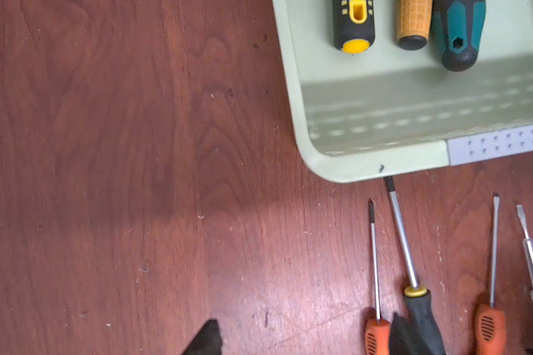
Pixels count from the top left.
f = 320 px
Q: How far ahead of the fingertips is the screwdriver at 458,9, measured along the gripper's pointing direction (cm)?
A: The screwdriver at 458,9: 15.7 centimetres.
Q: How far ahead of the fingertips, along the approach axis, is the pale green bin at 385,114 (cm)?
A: 14.7 centimetres along the approach axis.
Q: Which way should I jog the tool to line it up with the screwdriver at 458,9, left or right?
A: I'm going with right.
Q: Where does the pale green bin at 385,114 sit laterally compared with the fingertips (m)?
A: Around 0.057 metres to the right.
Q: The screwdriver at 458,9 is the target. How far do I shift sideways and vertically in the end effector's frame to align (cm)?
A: Move 9.9 centimetres to the right and 7.0 centimetres up.
